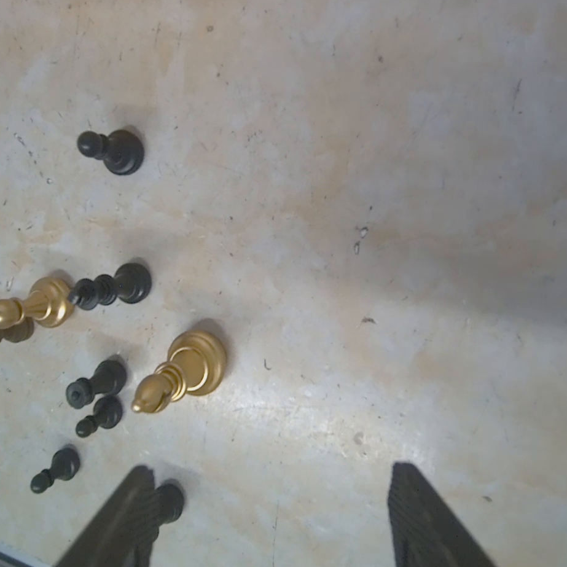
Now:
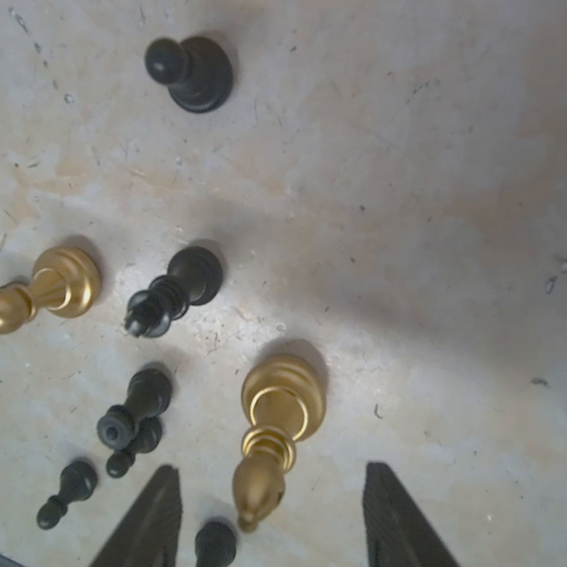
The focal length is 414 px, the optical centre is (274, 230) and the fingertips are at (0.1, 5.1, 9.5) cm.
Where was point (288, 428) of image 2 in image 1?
[187, 369]
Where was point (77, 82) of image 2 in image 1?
[54, 170]
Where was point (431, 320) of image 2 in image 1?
[288, 287]
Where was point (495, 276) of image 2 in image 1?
[321, 248]
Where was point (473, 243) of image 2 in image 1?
[302, 229]
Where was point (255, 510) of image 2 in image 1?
[145, 401]
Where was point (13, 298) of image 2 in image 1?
[9, 303]
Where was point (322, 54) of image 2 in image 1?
[192, 128]
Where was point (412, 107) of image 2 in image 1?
[249, 149]
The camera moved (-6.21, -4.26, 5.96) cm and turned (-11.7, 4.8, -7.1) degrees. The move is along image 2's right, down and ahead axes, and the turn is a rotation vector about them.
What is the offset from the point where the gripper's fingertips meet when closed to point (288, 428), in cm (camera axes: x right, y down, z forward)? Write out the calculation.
In image 1: (187, 369)
Lens distortion: small
Without the rotation = (187, 369) rotated by (11.7, -4.8, 7.1) degrees = (143, 269)
Disparity in y = 269 - 428 = -159 px
Pixels from centre = 269 - 230 = 39 px
Depth = (focal length × move down - pixels from centre × move ahead) / disparity = (414 × (-4.26) - 39 × 5.96) / (-159) = (-1763.64 - 232.44) / (-159) = -1996.08 / (-159) = 12.6 cm
Right of the camera ≈ 0.4 cm
Down from the camera ≈ 5.6 cm
From the fingertips = (right, down, depth) - fingertips = (0.4, 5.6, 12.6) - (0.1, 5.1, 9.5) = (0.3, 0.5, 3.1) cm
Between the fingers? no
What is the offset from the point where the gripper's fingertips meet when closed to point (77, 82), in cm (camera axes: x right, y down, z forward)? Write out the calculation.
In image 1: (54, 170)
Lens distortion: small
Without the rotation = (54, 170) rotated by (11.7, -4.8, 7.1) degrees = (8, 41)
Disparity in x = 8 - 77 = -69 px
Pixels from centre = 8 - 274 = -266 px
Depth = (focal length × move right - pixels from centre × move ahead) / disparity = (414 × (-6.21) - (-266) × 5.96) / (-69) = (-2570.94 - (-1585.36)) / (-69) = -985.58 / (-69) = 14.3 cm
Right of the camera ≈ -6.8 cm
Down from the camera ≈ -4.8 cm
From the fingertips = (right, down, depth) - fingertips = (-6.8, -4.8, 14.3) - (0.1, 5.1, 9.5) = (-6.9, -9.9, 4.8) cm
Between the fingers? no
